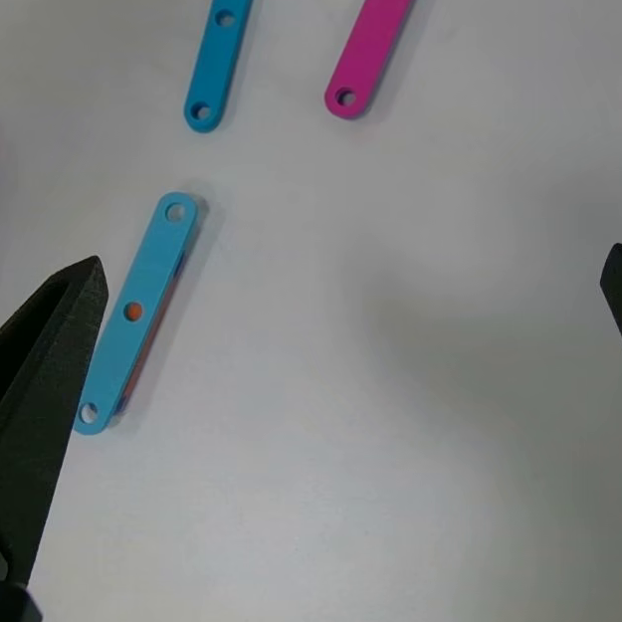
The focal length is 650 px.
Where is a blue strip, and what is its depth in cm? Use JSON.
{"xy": [169, 233], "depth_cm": 30.1}
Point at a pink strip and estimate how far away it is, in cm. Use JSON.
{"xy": [373, 37], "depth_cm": 30.2}
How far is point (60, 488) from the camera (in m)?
0.302
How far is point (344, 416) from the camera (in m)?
0.285
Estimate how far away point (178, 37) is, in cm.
33.4
